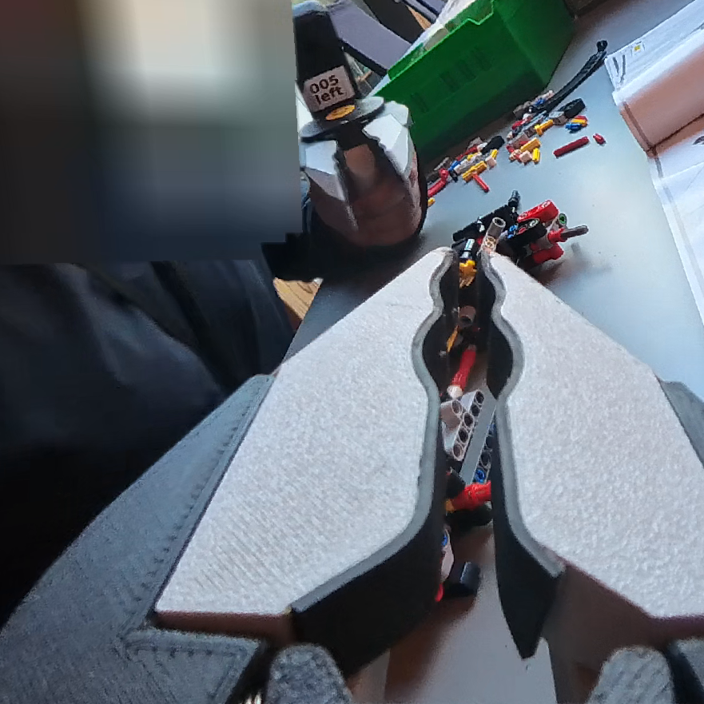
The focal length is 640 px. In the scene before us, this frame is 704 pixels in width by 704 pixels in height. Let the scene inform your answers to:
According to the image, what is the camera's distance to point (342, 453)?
0.279 feet

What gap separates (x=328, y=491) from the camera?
80mm

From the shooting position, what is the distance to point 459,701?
185mm

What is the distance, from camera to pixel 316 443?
3.43 inches

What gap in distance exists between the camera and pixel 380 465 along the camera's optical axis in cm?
8.3

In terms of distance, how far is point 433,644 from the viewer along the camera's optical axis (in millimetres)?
208

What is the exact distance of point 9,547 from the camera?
0.41 metres

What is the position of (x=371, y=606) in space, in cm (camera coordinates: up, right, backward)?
(-2.7, 0.3, -7.1)

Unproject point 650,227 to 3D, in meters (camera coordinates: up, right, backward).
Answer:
(0.063, 0.150, -0.293)

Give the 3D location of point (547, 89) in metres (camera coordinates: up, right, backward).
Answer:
(0.278, 0.211, -0.635)

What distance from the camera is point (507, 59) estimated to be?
25.11 inches

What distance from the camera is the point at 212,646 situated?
0.07 meters
